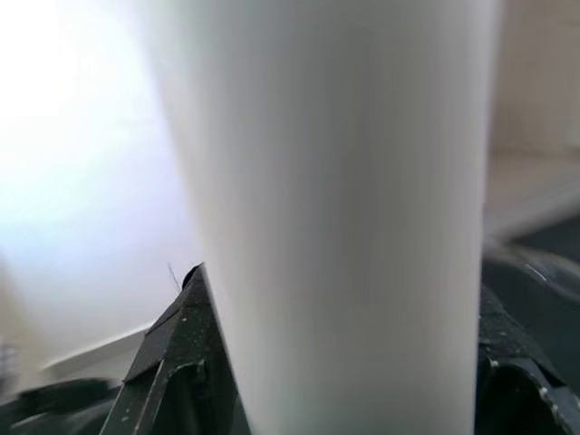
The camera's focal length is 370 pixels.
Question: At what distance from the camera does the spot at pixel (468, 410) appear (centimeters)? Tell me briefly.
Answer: Approximately 6.3 cm.

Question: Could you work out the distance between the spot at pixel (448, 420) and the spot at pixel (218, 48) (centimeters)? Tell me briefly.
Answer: About 6.9 cm, straight-line.

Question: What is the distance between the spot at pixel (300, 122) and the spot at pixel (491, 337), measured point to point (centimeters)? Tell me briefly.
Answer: My estimate is 4.9 cm.

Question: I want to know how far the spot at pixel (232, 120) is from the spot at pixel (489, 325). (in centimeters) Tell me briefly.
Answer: Somewhere around 5.7 cm.

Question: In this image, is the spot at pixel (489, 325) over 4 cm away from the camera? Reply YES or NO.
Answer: YES

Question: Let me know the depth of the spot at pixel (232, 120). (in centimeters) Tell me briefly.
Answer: It's roughly 6.0 cm from the lens.

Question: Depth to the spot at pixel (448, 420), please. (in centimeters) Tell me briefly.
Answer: It's 6.1 cm away.

